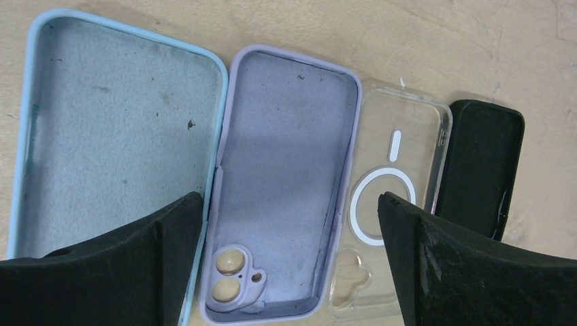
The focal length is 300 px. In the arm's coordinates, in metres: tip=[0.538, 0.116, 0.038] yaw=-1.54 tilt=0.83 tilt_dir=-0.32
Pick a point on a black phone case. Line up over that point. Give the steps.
Black phone case: pixel (484, 151)
Where the gripper would land: (278, 190)
Offset right in the image ≈ 0.168 m
Offset up in the image ≈ 0.018 m
Image right, in the arm's axes = (cos(yaw), sin(yaw)) = (cos(-1.54), sin(-1.54)) = (0.031, -1.000)
Image up, in the arm's axes = (-sin(yaw), cos(yaw)) = (1.000, 0.031)
Move = offset right · image right + offset up · image up = 0.168 · (0.031, -1.000) + 0.018 · (1.000, 0.031) = (0.023, -0.167) m
Target = tip + move = (0.538, 0.116) + (0.023, -0.167) = (0.561, -0.051) m
Length of the move = √(0.023² + (-0.167)²) = 0.169 m
Lined up already (within 0.02 m)? 0.169 ≥ 0.02, so no
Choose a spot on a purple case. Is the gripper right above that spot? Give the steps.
Purple case: pixel (295, 94)
Where the gripper would land: (278, 190)
Offset right in the image ≈ 0.011 m
Offset up in the image ≈ 0.054 m
Image right, in the arm's axes = (cos(yaw), sin(yaw)) = (cos(-1.54), sin(-1.54)) = (0.031, -1.000)
Image up, in the arm's axes = (-sin(yaw), cos(yaw)) = (1.000, 0.031)
Move = offset right · image right + offset up · image up = 0.011 · (0.031, -1.000) + 0.054 · (1.000, 0.031) = (0.054, -0.009) m
Target = tip + move = (0.538, 0.116) + (0.054, -0.009) = (0.592, 0.107) m
Length of the move = √(0.054² + (-0.009)²) = 0.055 m
Lined up (within 0.02 m)? 0.055 ≥ 0.02, so no
